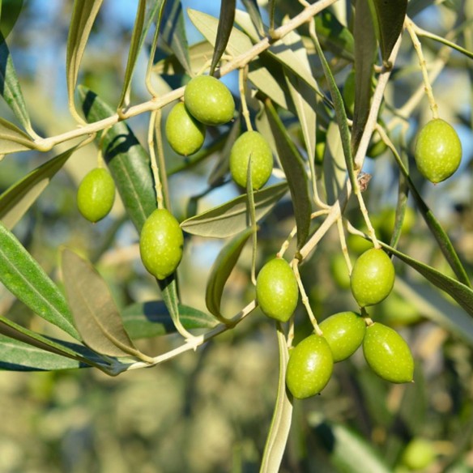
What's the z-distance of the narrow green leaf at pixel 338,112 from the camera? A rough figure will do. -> 0.33 meters
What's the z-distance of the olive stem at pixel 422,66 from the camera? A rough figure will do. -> 0.35 meters
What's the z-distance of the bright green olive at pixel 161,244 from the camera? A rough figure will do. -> 0.35 meters
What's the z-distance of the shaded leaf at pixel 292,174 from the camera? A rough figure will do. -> 0.33 meters
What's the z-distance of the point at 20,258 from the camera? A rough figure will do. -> 0.36 meters
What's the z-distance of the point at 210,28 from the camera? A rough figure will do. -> 0.39 meters
